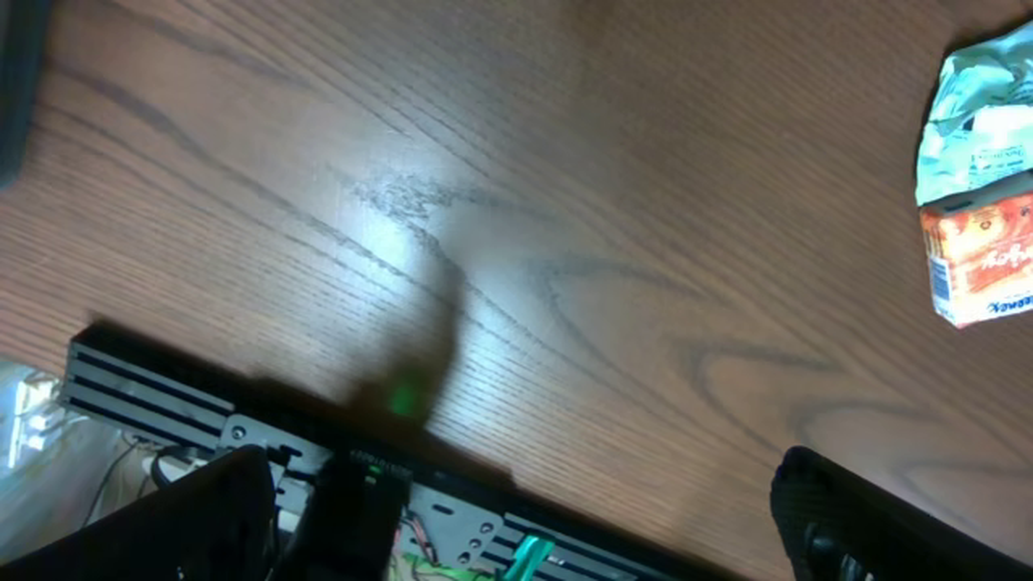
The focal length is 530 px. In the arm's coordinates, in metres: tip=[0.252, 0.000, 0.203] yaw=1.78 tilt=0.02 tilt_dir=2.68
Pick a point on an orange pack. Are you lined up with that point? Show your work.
Orange pack: pixel (977, 223)
Where the gripper would land: (515, 184)
Gap right in the picture ≈ 0.243 m
Gap up in the picture ≈ -0.011 m
Picture right, in the arm's axes = (cos(yaw), sin(yaw)) = (cos(1.78), sin(1.78)) = (-0.208, 0.978)
Picture up, in the arm's axes = (-sin(yaw), cos(yaw)) = (-0.978, -0.208)
Move = gap right × picture right + gap up × picture up = 0.243 × (-0.208, 0.978) + (-0.011) × (-0.978, -0.208) = (-0.040, 0.240) m
New position = tip + move = (0.252, 0.000) + (-0.040, 0.240) = (0.212, 0.240) m
Length of the move = √((-0.040)² + 0.240²) = 0.243 m
Lined up (within 0.02 m)? 0.243 ≥ 0.02, so no
